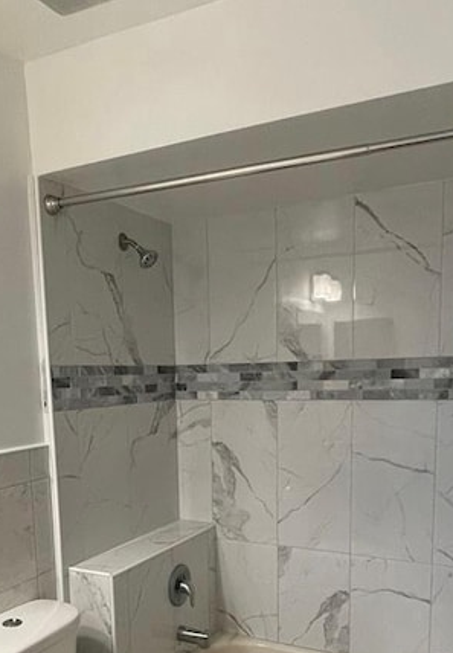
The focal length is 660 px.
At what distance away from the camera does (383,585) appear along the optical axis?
7.87 feet

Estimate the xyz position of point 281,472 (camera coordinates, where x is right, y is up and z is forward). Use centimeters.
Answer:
(22, -59, 259)

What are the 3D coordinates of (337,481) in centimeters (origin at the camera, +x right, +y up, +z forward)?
(42, -60, 250)

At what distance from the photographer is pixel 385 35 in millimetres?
1692

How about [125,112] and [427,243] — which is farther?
[427,243]

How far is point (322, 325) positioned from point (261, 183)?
22.6 inches

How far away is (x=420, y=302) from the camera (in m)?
2.45

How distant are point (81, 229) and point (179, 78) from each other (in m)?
0.62

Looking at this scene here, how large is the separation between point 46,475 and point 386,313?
133cm

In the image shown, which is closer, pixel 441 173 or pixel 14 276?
pixel 14 276

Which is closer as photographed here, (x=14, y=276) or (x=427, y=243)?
(x=14, y=276)

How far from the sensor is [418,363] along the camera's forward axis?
243 centimetres

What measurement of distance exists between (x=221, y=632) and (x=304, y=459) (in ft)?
2.71

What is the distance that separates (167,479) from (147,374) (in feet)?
1.50

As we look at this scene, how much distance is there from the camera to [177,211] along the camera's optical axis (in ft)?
8.85

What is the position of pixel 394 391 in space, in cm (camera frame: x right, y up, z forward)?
(59, -25, 246)

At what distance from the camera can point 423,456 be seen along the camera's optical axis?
94.3 inches

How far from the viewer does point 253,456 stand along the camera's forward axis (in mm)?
2648

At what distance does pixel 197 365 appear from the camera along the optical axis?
2.78 m

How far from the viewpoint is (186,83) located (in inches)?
73.9

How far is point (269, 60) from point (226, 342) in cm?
117
